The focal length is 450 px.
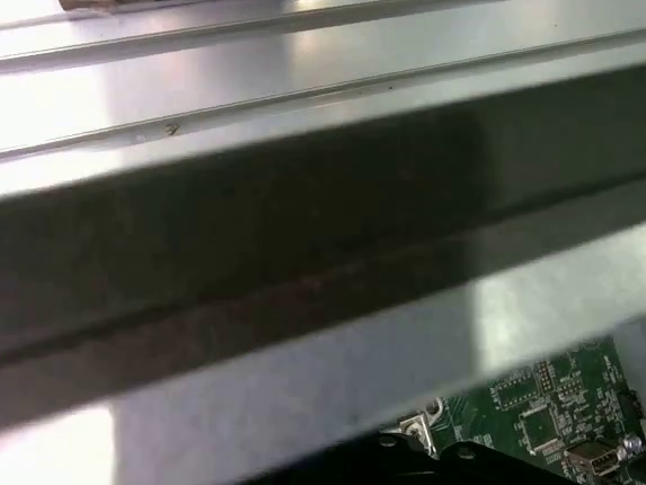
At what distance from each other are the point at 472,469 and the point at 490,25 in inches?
8.84

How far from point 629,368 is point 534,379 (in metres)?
0.067

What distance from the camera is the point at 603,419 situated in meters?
0.202

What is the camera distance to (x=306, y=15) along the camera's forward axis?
0.712 feet

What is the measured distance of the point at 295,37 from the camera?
214 millimetres

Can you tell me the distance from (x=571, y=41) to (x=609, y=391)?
0.613 feet

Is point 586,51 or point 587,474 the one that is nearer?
point 587,474

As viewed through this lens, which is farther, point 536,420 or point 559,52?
point 559,52

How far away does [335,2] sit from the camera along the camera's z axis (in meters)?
0.221

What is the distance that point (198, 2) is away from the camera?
207 mm

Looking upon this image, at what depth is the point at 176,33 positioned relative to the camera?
201mm

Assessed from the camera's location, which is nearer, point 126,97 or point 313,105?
point 126,97

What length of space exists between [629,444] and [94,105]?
0.280m

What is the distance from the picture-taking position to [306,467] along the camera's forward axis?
10.4 cm

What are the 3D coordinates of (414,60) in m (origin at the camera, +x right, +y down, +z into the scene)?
(0.046, -0.092, 0.226)

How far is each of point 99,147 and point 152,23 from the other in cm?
6.2

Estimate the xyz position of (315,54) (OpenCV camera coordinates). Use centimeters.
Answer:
(-0.4, -9.0, 21.4)

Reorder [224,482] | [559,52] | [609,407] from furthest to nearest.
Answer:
1. [559,52]
2. [609,407]
3. [224,482]

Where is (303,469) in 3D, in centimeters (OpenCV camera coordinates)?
(-0.4, 5.3, 10.3)

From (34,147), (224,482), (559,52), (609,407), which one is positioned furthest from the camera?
(559,52)

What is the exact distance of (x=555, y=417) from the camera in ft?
0.644

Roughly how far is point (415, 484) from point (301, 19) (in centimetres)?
20.3

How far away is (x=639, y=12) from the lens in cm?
25.9
